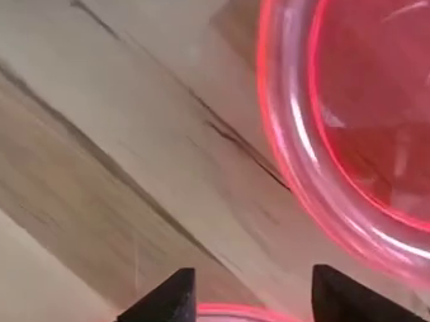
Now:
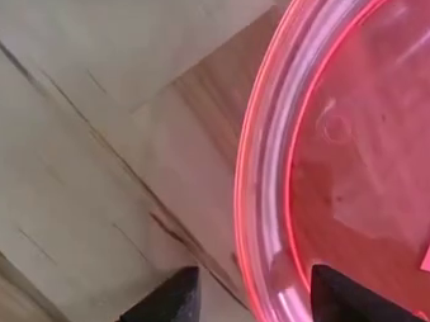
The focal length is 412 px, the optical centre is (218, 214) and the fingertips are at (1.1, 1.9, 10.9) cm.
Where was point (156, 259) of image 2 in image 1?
[216, 155]
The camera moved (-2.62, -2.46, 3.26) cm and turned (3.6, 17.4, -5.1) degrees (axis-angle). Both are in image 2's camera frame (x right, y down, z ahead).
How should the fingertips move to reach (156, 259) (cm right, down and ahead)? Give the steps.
In image 1: (216, 155)
Lens distortion: small
With the camera's turn undone = (216, 155) rotated by (-3.6, -17.4, 5.1) degrees = (92, 174)
Shift in y = 174 - 259 = -85 px
Pixels from centre = 174 - 214 = -40 px
Depth = (focal length · move down - pixels from centre · move ahead) / shift = (412 · (-2.46) - (-40) · 3.26) / (-85) = (-1013.52 - (-130.4)) / (-85) = -883.12 / (-85) = 10.4 cm
Right of the camera = (x - centre x) · depth / focal length = (156 - 218) · 10.4 / 412 = -1.6 cm
Down from the camera = (y - centre y) · depth / focal length = (259 - 214) · 10.4 / 412 = 1.1 cm
Offset = (right, down, depth) - fingertips = (-1.6, 1.1, 10.4) - (1.1, 1.9, 10.9) = (-2.7, -0.8, -0.5) cm
Between the fingers? maybe
